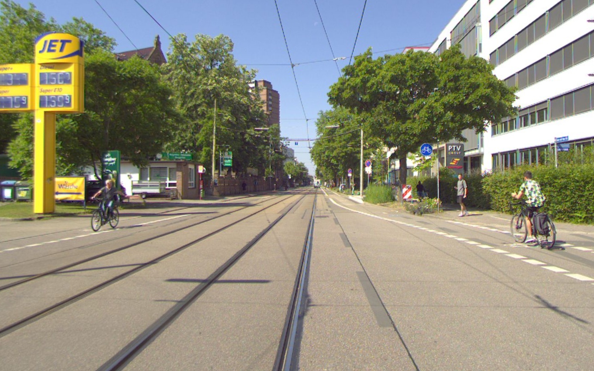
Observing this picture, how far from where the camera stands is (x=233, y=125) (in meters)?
63.4

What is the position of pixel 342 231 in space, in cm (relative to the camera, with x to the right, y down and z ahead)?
(119, 114, 1169)

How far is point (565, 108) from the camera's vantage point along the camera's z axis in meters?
29.2

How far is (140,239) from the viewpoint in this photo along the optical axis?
10.9 m

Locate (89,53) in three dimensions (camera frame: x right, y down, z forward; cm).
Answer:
(-1218, -743, 2669)

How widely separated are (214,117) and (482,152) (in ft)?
103

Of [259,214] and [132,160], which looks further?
[132,160]

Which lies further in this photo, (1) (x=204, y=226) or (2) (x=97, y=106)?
(2) (x=97, y=106)

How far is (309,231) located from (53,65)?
1543 cm

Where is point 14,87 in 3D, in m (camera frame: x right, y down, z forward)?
(-12.74, -4.29, 20.70)

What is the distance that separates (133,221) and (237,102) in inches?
1977

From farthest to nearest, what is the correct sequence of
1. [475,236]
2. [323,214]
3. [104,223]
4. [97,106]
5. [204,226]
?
[97,106], [323,214], [104,223], [204,226], [475,236]

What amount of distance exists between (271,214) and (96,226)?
632 centimetres

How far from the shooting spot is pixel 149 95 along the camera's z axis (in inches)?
1239

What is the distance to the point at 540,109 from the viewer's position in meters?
32.5

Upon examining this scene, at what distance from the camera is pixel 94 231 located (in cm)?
1291

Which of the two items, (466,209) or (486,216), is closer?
(486,216)

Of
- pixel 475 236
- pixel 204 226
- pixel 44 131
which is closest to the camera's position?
pixel 475 236

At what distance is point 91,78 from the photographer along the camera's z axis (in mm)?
28653

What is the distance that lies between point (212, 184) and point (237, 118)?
705 inches

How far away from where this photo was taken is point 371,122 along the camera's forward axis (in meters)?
26.7

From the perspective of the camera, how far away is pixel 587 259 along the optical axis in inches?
295

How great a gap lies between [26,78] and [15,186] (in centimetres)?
1247
